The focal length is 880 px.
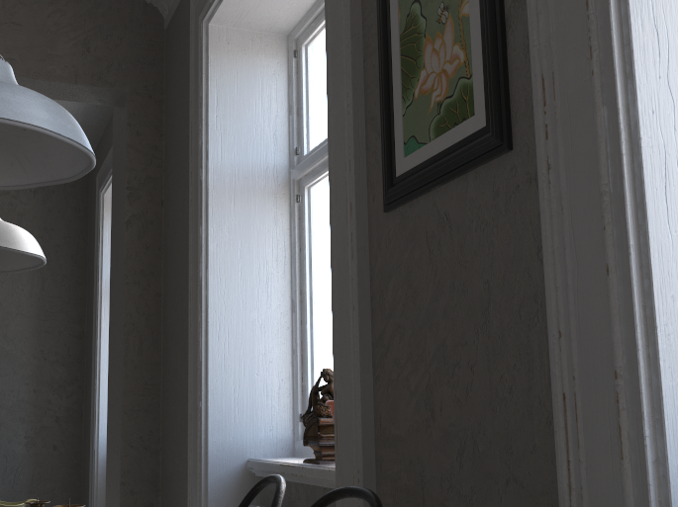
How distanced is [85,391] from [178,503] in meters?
3.45

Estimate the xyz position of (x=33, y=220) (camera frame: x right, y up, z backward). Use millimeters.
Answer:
(-2531, 270, -7209)

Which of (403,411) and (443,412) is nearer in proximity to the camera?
(443,412)

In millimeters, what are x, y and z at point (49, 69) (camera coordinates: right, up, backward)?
(-1465, 932, -4430)

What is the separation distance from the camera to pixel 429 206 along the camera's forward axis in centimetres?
191

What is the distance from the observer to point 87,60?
452 centimetres

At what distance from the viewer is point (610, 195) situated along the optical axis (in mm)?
1334

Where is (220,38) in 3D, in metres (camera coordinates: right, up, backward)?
(-0.52, 0.94, -3.83)

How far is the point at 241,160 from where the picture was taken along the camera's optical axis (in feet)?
12.4

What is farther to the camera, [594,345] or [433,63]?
[433,63]

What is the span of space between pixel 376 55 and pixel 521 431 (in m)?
1.06

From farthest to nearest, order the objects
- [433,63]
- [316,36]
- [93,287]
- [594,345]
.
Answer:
1. [93,287]
2. [316,36]
3. [433,63]
4. [594,345]

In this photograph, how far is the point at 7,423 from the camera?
6.85 metres

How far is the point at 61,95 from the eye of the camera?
4616mm

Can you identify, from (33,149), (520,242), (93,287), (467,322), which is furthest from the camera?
(93,287)

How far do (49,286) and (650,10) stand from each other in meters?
6.49

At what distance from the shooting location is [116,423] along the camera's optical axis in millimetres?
4383

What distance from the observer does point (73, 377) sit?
7108 mm

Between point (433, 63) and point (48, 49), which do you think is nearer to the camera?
point (433, 63)

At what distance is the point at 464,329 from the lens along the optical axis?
1.75 m

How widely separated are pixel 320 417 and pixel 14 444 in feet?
15.4

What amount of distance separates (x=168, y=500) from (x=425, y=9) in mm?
2913

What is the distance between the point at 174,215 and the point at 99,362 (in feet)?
8.24
